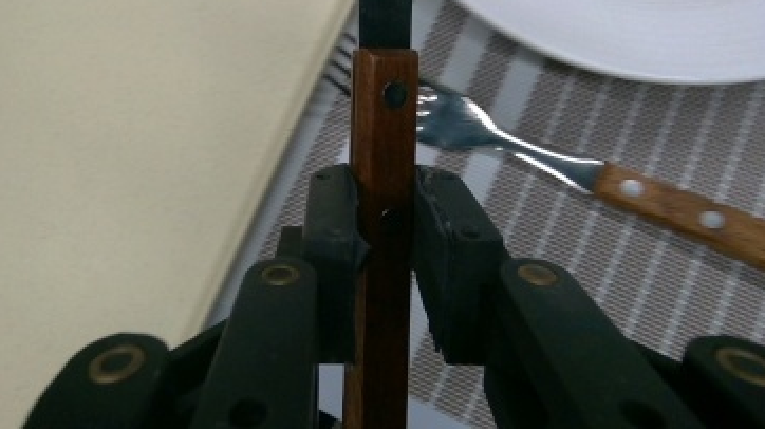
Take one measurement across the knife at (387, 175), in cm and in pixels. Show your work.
True span ~ 1.2 cm
Endpoints: (353, 174), (412, 176)
Span in pixels = sqrt((412 - 353)**2 + (176 - 174)**2) = 59 px
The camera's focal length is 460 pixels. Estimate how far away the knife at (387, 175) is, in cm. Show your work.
Depth = focal length * true span / span in pixels = 460 * 1.2 / 59 = 9.4 cm
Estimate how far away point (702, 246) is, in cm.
16.1
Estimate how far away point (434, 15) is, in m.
0.18
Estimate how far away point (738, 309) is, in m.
0.16
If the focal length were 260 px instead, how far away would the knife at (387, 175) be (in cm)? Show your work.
Depth = focal length * true span / span in pixels = 260 * 1.2 / 59 = 5.3 cm
